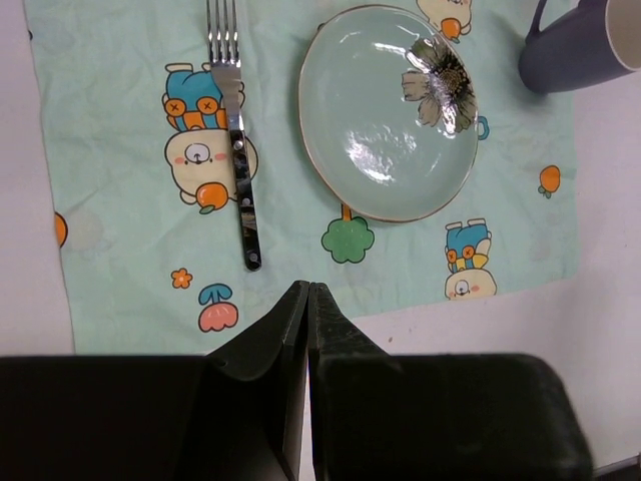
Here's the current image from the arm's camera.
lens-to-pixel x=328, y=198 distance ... 0.354 m
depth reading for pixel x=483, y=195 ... 0.431 m
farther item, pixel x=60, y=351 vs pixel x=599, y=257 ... pixel x=599, y=257
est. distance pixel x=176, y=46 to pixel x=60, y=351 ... 0.242 m
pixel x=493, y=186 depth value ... 0.437 m
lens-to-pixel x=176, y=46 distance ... 0.301 m
